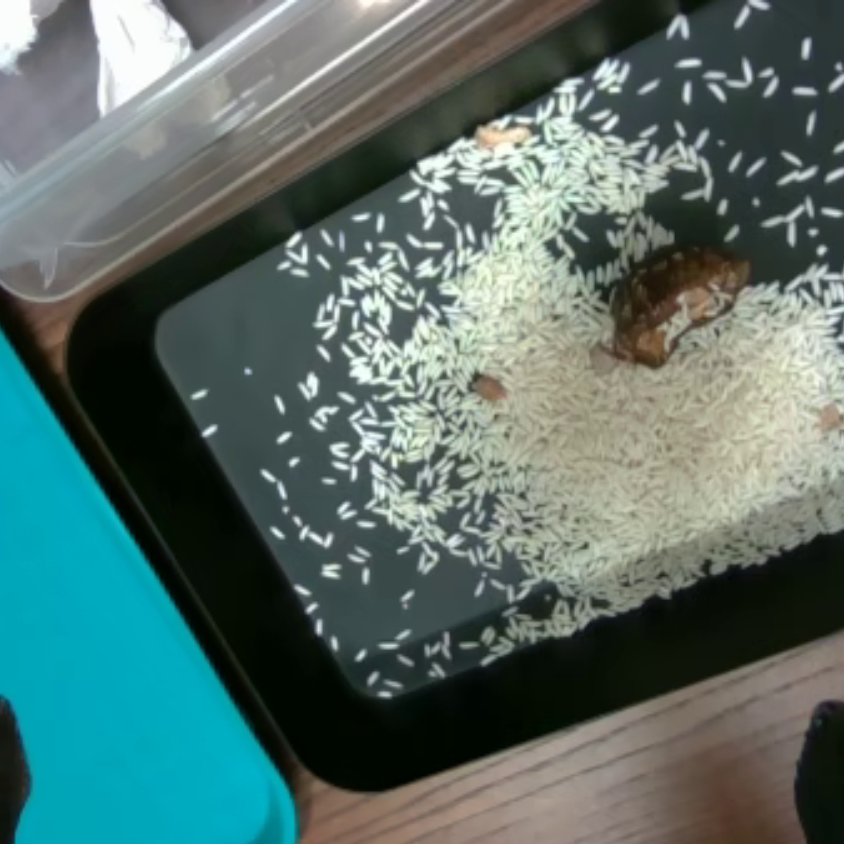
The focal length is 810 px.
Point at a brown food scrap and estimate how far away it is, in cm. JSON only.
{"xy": [690, 283], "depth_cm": 23.1}
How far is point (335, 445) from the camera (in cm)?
28.3
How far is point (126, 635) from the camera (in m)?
0.318
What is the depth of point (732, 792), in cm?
30.2
